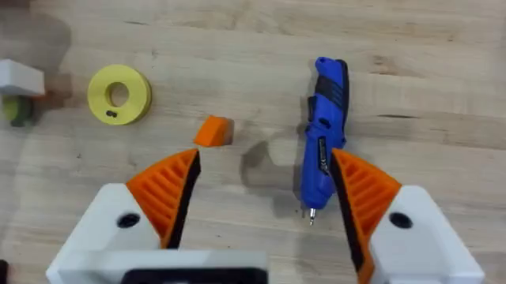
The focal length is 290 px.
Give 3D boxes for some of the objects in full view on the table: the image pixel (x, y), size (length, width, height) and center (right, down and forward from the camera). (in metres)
orange block: [216, 131]; [0.037, 0.029, 0.089]; [-0.048, -0.014, 0.377] m

